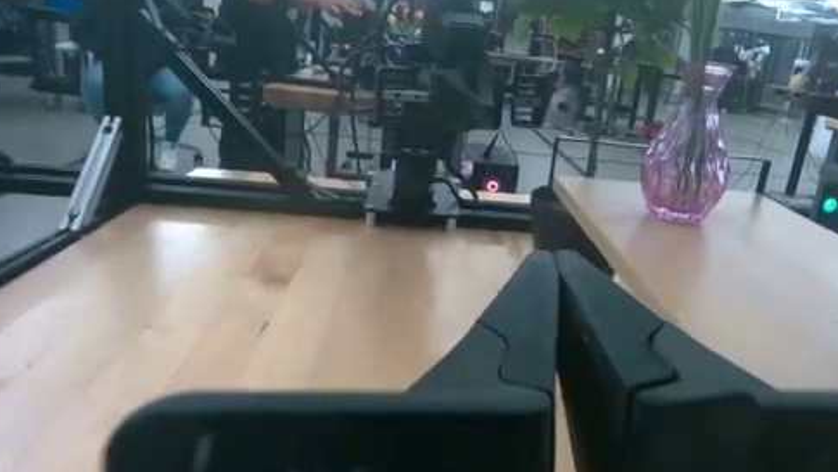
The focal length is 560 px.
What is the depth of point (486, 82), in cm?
57.7
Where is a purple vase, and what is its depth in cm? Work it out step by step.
Position in the image: (683, 177)
Edge pixels: (683, 222), (687, 96)
Span in pixels = √((687 - 683)² + (222 - 96)²) = 126 px
Actual span ≈ 8.8 cm
Depth = focal length · actual span / span in pixels = 560 · 8.8 / 126 = 39.1 cm
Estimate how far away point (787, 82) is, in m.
4.01
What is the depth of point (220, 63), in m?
1.76
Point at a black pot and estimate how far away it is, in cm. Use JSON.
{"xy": [557, 232], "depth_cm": 57.5}
